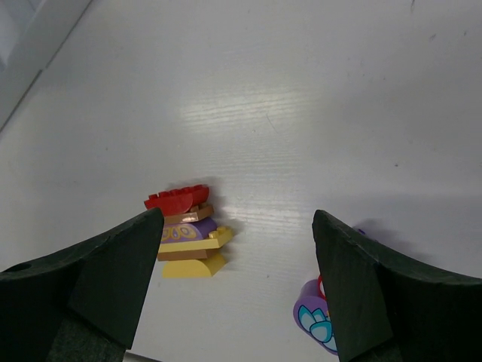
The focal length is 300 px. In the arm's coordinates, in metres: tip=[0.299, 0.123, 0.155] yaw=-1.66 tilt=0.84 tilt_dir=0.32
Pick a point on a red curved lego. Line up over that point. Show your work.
Red curved lego: at (176, 201)
Spot straight below the gripper: (303, 182)
Gap right in the picture ≈ -0.119 m
Gap up in the picture ≈ -0.022 m
Picture right, in the arm's axes = (cos(yaw), sin(yaw)) = (cos(-1.66), sin(-1.66)) = (-0.089, -0.996)
Picture up, in the arm's axes = (-sin(yaw), cos(yaw)) = (0.996, -0.089)
Move = gap right × picture right + gap up × picture up = -0.119 × (-0.089, -0.996) + (-0.022) × (0.996, -0.089) = (-0.011, 0.120) m
New position = tip + move = (0.299, 0.123) + (-0.011, 0.120) = (0.288, 0.243) m
Distance to move = √((-0.011)² + 0.120²) = 0.121 m
Lined up already (within 0.02 m)? 0.121 ≥ 0.02, so no
